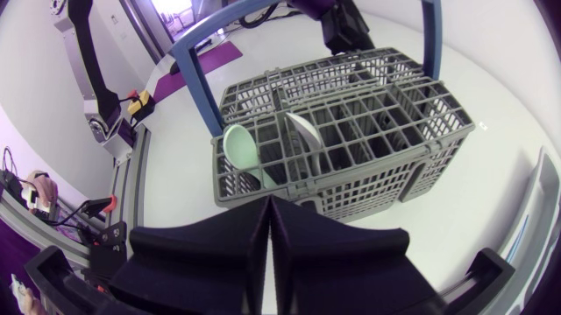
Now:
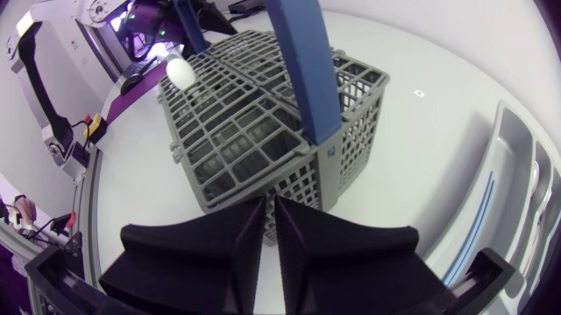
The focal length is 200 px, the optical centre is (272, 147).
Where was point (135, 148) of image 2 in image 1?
[196, 134]
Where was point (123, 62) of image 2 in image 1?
[163, 42]
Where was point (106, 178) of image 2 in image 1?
[156, 161]
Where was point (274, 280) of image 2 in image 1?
hidden
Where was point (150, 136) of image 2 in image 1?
hidden
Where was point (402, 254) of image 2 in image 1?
on the gripper
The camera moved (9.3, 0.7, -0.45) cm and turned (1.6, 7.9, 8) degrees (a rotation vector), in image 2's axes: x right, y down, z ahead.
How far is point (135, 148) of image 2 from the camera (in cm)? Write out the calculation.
In image 1: (196, 134)
Lens distortion: too large to triangulate
Estimated depth: about 36.1 cm
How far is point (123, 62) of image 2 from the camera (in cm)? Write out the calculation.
In image 1: (163, 42)
Lens distortion: too large to triangulate
Estimated depth: about 310.7 cm
